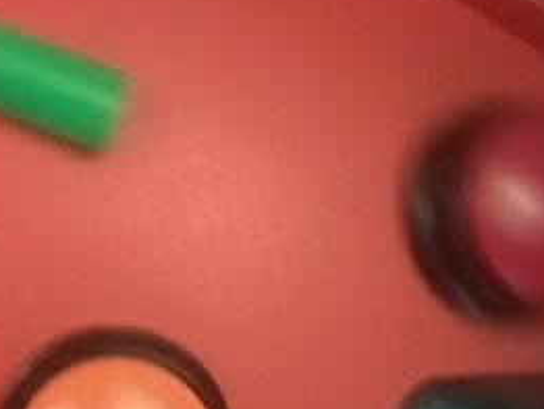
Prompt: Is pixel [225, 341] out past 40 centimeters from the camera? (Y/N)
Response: N

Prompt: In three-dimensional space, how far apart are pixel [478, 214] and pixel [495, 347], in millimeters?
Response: 61

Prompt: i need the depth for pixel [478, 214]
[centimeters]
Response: 26.6

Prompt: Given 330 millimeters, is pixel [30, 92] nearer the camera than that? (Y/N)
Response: Y

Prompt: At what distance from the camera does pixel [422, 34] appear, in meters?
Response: 0.297

